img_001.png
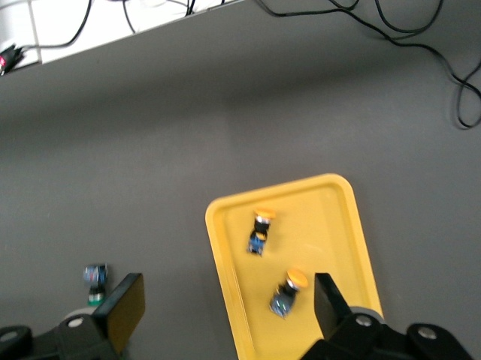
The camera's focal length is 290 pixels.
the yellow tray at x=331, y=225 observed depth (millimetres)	518
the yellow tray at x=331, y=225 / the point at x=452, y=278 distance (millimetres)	215
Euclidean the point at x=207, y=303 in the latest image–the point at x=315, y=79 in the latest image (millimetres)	476
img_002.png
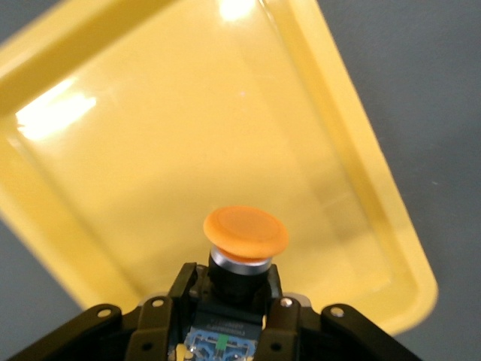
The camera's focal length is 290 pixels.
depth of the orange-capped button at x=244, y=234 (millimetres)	127
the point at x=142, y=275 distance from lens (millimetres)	265
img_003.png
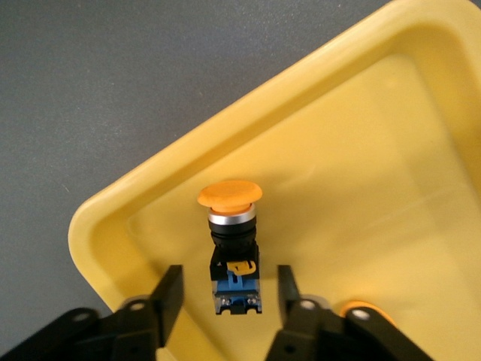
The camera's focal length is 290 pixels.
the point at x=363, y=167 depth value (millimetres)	187
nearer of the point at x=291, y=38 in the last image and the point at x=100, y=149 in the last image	point at x=291, y=38 in the last image
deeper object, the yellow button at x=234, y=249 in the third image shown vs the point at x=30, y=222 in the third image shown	point at x=30, y=222 in the third image shown
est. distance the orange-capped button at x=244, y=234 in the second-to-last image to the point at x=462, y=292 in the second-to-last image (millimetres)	259
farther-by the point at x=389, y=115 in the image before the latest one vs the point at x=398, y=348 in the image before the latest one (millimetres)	131
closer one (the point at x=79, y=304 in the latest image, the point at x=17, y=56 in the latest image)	point at x=17, y=56 in the latest image
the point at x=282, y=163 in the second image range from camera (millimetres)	230
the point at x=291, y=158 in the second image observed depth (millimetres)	229
